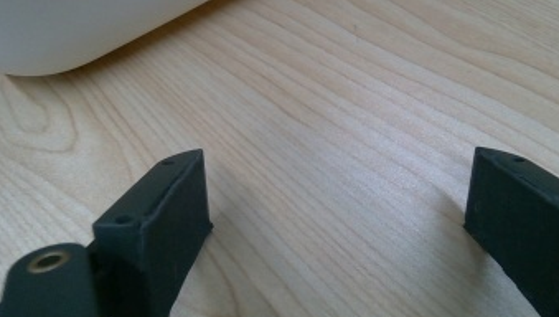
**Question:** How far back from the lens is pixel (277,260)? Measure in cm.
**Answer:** 10.3 cm

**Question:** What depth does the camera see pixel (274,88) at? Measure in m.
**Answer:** 0.130 m

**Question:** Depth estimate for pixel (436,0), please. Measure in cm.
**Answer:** 14.4 cm

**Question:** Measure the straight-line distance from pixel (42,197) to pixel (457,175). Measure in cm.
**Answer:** 13.0 cm

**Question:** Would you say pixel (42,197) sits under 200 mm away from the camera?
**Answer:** Yes

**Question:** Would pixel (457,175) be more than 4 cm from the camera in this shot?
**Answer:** Yes

